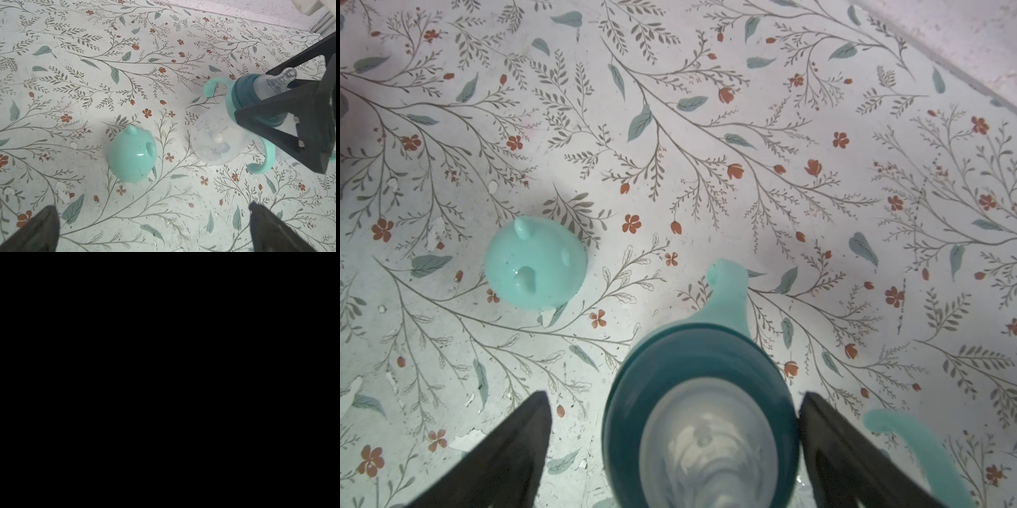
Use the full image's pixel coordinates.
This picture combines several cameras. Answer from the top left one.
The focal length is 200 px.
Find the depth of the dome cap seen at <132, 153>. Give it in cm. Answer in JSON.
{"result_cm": 24.5}

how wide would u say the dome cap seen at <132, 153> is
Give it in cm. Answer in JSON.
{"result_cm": 6.2}

